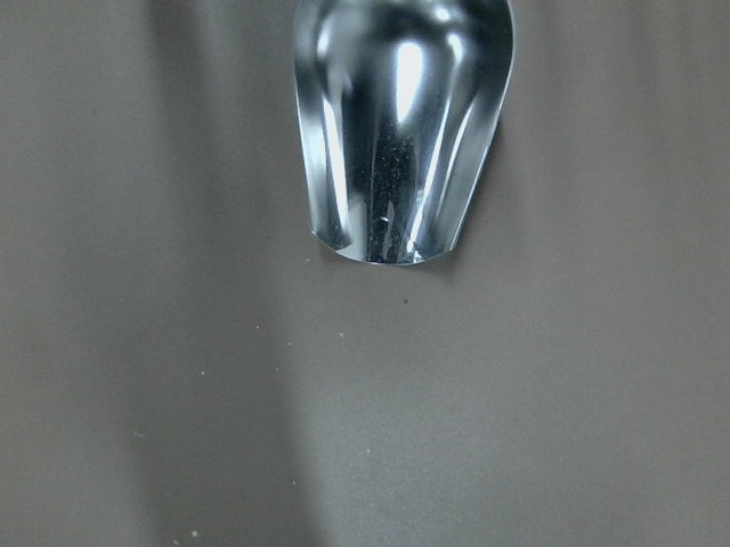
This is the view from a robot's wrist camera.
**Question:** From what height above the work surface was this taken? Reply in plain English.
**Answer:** It's 27 centimetres up.

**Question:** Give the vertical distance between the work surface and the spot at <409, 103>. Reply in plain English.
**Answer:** Its height is 2 centimetres.

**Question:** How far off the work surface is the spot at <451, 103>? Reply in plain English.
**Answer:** It's 2 centimetres up.

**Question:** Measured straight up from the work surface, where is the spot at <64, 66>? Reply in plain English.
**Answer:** It's 0 centimetres up.

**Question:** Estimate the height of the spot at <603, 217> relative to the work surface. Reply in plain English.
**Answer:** Its height is 0 centimetres.

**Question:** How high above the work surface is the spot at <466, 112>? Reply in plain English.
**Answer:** It's 2 centimetres up.

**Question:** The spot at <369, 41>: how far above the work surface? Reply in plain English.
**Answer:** Its height is 2 centimetres.

